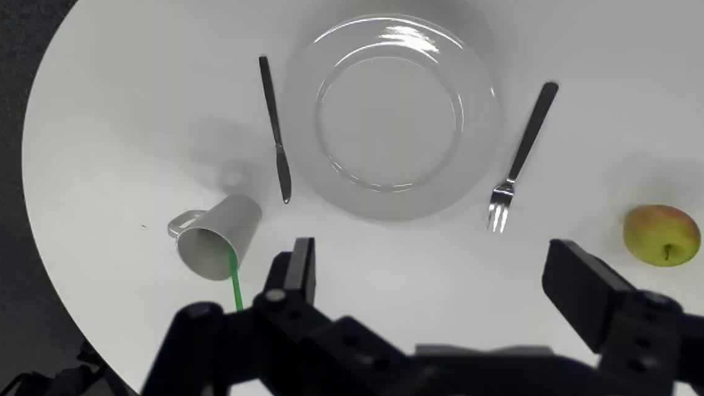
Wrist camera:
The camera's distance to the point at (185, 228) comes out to 53 cm.
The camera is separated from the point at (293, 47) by 49 cm.
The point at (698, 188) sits 48 cm from the camera.
